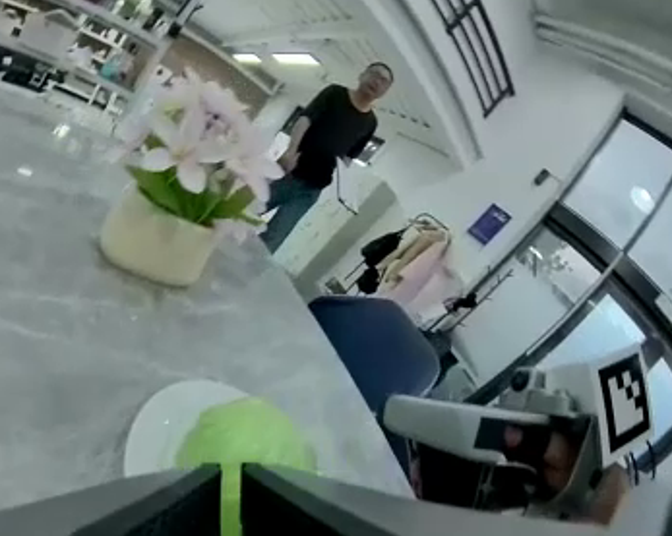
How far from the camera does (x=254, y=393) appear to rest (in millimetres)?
283

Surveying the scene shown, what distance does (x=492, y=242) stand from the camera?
10.718ft

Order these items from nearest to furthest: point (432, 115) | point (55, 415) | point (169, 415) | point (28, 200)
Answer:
point (55, 415) < point (169, 415) < point (28, 200) < point (432, 115)

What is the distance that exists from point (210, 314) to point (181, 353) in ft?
0.31

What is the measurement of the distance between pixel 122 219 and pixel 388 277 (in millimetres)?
3030

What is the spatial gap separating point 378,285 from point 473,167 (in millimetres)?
1925

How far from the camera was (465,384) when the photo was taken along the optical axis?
3050 mm

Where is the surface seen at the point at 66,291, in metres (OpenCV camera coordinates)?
(-0.234, 0.010, 0.187)

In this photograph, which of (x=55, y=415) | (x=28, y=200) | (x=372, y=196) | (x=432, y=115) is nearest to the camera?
(x=55, y=415)

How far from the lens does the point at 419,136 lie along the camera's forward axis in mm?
4218

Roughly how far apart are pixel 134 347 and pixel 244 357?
14.0cm

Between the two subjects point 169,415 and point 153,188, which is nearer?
point 169,415

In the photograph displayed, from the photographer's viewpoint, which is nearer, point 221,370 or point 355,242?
point 221,370

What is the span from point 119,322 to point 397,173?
4479 millimetres

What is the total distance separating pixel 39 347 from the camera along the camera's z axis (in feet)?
0.43

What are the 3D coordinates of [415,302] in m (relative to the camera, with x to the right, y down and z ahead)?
(0.853, 0.353, 3.258)

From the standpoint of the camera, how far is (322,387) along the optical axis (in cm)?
40.9

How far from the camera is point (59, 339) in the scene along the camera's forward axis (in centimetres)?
15.0

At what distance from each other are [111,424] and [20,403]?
6.5 cm

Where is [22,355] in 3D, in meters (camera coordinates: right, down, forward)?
(-0.208, 0.051, 0.116)

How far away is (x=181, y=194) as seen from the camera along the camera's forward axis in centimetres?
30.0

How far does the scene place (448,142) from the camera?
352.0 centimetres

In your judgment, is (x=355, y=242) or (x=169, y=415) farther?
(x=355, y=242)
